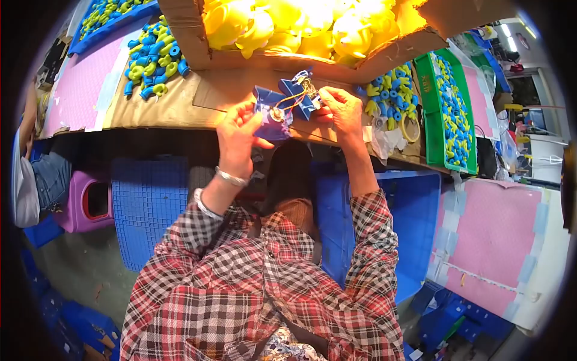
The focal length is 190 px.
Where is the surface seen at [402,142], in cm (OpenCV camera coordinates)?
(31.1, -13.0, 45.9)

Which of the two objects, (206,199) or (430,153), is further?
(430,153)

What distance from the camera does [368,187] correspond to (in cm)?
32.4

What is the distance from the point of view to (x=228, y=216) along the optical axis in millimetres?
470

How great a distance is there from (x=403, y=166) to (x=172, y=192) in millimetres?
1181

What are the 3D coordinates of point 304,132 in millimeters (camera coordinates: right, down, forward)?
(22, -116, 384)

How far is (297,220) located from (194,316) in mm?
397

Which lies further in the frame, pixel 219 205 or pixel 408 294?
pixel 408 294

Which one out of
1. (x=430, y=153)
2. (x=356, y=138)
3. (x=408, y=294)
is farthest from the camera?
(x=408, y=294)

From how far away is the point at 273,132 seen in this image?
344 mm

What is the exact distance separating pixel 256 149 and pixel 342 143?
0.819m

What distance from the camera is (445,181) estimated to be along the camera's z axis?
2.124 feet

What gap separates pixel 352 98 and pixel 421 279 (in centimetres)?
90.4

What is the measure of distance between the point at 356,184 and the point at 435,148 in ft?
1.113

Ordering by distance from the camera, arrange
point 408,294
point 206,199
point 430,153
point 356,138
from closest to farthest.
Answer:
point 206,199 < point 356,138 < point 430,153 < point 408,294

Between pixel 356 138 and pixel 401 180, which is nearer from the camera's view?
pixel 356 138

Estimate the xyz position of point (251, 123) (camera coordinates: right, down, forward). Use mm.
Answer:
(-69, -100, 274)

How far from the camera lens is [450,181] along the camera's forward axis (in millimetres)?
641

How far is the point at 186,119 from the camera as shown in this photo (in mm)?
308

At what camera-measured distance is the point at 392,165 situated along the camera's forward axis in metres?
0.911

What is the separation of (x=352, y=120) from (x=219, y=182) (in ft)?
0.806

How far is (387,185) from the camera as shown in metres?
0.824

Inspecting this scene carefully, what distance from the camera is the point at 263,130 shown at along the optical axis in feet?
1.117
